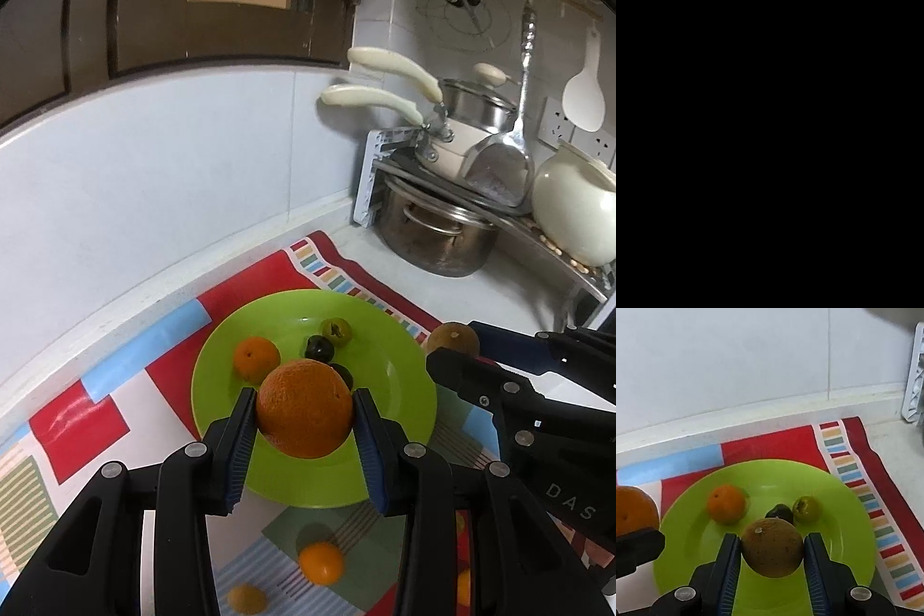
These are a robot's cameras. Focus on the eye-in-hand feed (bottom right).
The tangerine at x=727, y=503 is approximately 4.2 cm in width.
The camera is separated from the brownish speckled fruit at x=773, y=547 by 11.2 cm.
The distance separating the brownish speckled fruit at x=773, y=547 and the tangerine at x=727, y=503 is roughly 17.2 cm.
